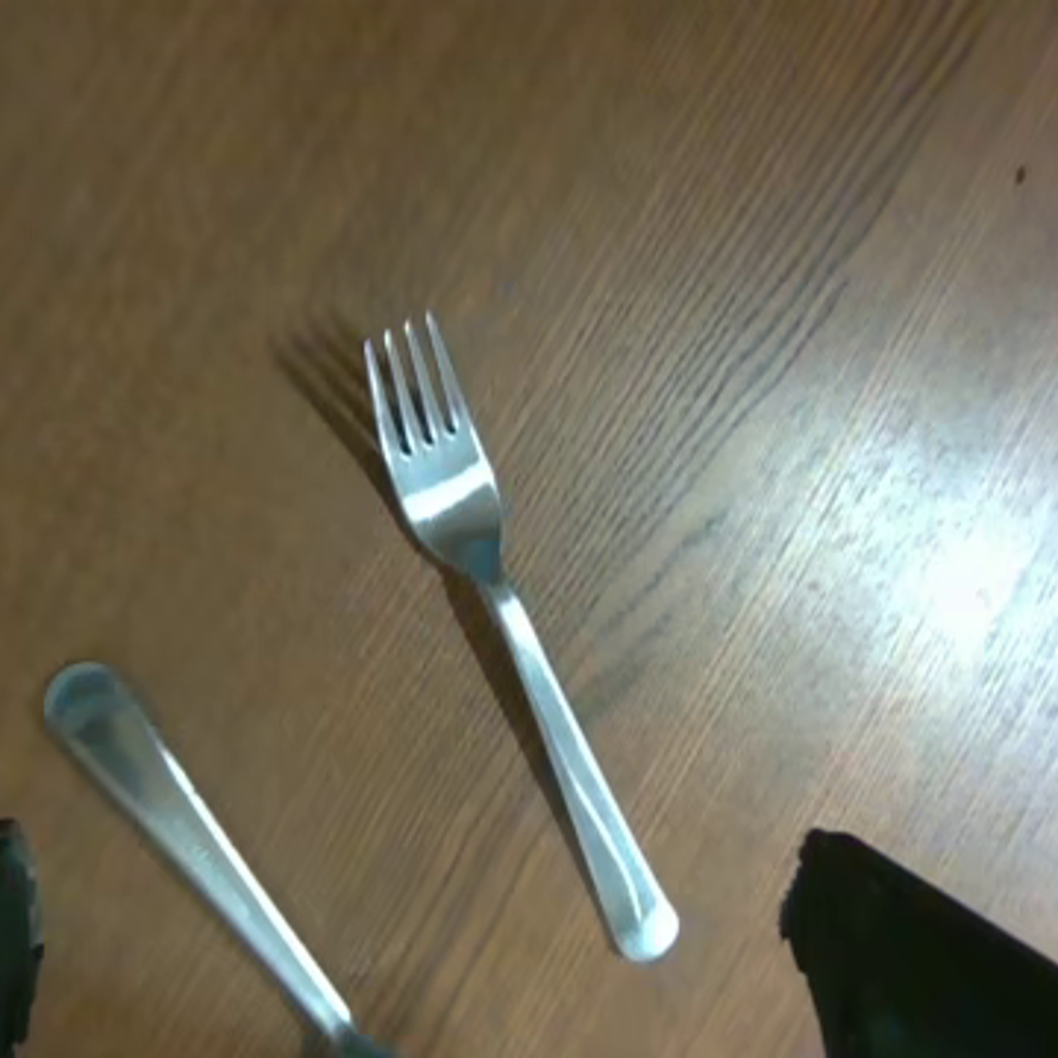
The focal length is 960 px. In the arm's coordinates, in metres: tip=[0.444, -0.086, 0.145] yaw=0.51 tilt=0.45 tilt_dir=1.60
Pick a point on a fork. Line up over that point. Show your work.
Fork: at (436, 459)
Spot straight below the gripper: (283, 642)
Gap right in the image ≈ 0.040 m
Gap up in the image ≈ 0.047 m
Image right, in the arm's axes = (cos(yaw), sin(yaw)) = (cos(0.51), sin(0.51)) = (0.873, 0.488)
Image up, in the arm's axes = (-sin(yaw), cos(yaw)) = (-0.488, 0.873)
Move = gap right × image right + gap up × image up = 0.040 × (0.873, 0.488) + 0.047 × (-0.488, 0.873) = (0.012, 0.061) m
New position = tip + move = (0.444, -0.086) + (0.012, 0.061) = (0.456, -0.025) m
Distance to move = √(0.012² + 0.061²) = 0.062 m
Lined up already (within 0.02 m)? 0.062 ≥ 0.02, so no
